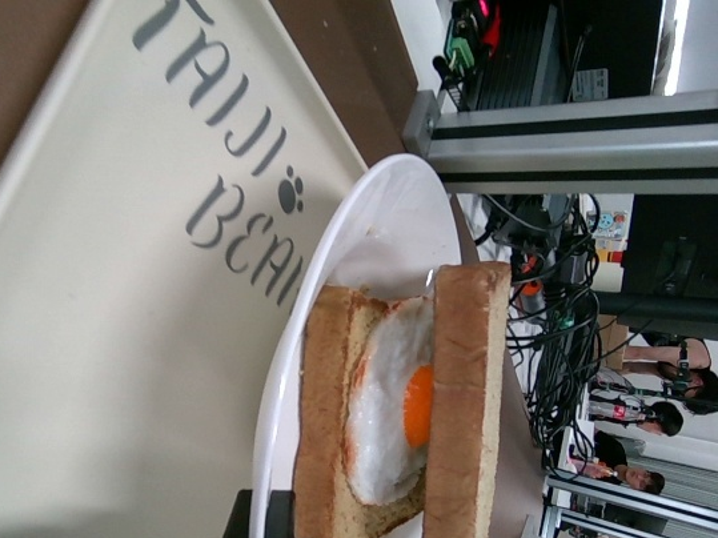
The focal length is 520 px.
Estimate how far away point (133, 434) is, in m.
0.165
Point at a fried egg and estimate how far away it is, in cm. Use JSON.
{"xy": [388, 426], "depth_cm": 20.1}
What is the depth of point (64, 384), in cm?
14.2
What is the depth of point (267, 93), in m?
0.198
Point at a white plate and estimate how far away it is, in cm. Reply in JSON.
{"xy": [390, 233], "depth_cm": 22.2}
